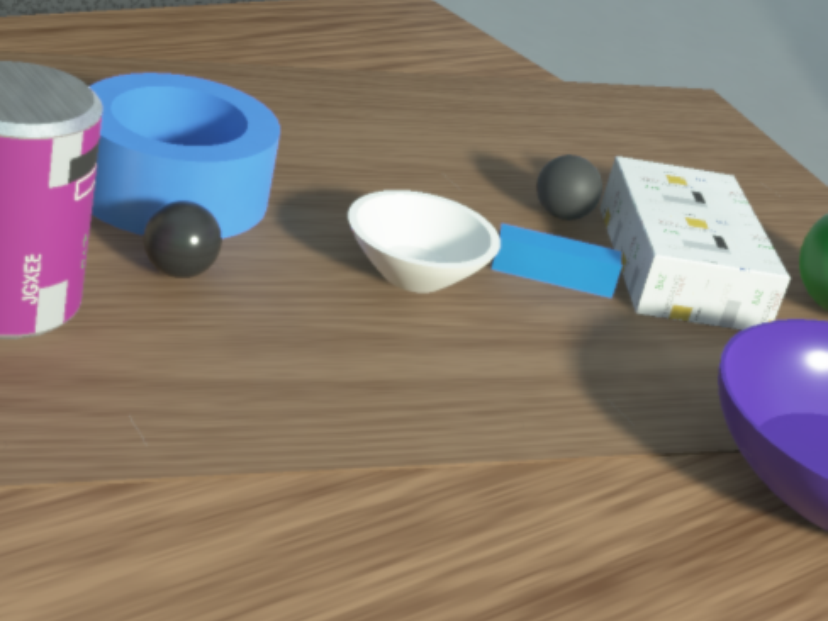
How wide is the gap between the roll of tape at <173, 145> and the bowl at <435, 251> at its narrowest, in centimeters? 5.2
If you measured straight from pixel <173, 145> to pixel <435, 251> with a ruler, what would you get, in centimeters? 15.6
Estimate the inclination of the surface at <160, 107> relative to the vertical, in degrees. 0
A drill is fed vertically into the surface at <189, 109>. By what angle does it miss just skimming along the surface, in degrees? 0
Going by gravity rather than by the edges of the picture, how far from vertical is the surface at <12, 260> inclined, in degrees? 0
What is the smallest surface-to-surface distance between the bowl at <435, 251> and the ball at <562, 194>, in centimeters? 8.1
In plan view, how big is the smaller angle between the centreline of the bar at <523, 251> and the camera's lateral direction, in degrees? 7
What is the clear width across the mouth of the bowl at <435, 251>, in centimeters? 7.3
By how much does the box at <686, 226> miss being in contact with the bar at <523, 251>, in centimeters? 0.9
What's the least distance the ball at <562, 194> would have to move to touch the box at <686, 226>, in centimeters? 0.8
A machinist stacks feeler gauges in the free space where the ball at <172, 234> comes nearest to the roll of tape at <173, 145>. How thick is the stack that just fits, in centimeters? 1.3
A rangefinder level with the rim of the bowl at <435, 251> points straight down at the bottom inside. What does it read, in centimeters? 2.3
